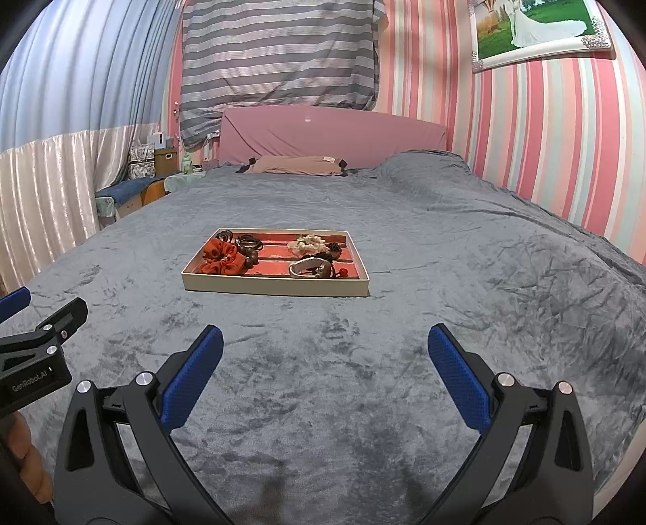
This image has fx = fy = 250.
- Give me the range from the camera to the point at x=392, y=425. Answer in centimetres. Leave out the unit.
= 21.6
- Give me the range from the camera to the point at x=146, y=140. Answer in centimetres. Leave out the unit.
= 178.9
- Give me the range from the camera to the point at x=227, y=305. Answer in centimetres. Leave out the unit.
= 37.9
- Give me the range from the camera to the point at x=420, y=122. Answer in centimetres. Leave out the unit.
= 186.6
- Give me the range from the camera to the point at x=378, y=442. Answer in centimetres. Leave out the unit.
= 19.8
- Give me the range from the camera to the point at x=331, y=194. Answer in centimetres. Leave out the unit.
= 113.7
